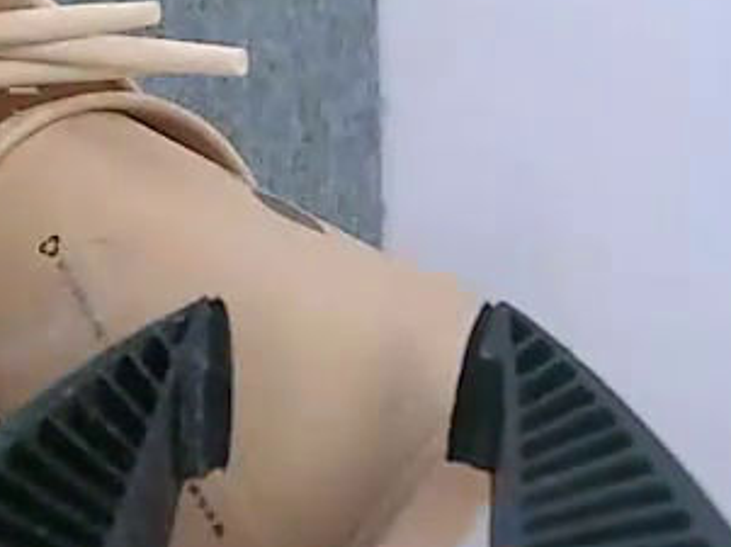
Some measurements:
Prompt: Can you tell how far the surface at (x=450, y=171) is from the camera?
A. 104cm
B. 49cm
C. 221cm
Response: B

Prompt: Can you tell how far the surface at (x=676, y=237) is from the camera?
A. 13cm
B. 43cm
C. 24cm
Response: B

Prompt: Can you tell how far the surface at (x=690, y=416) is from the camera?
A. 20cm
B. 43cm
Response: B

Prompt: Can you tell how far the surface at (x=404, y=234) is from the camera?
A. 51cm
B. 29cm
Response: A

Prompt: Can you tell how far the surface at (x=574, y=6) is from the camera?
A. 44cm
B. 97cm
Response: A

